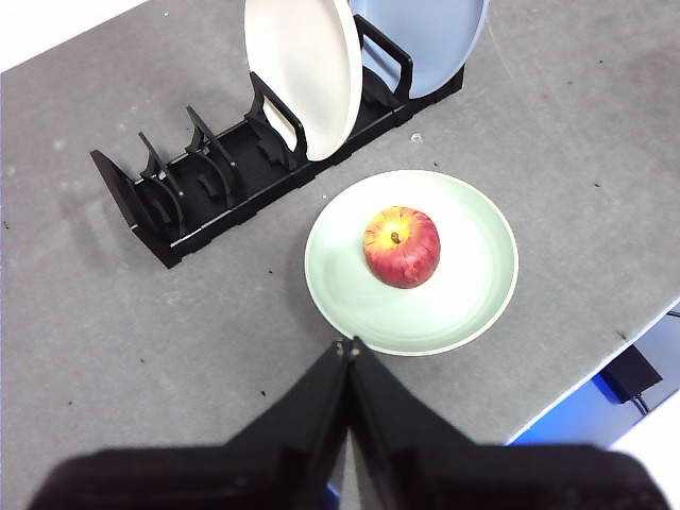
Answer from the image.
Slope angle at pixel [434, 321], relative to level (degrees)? About 3°.
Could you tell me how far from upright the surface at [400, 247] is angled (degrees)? About 80°.
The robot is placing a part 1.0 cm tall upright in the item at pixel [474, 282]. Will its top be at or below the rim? Yes.
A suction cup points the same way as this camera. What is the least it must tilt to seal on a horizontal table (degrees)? About 30°.
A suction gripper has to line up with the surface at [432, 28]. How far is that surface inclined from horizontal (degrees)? About 52°.
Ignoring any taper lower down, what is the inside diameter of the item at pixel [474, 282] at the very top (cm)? About 18.0 cm.
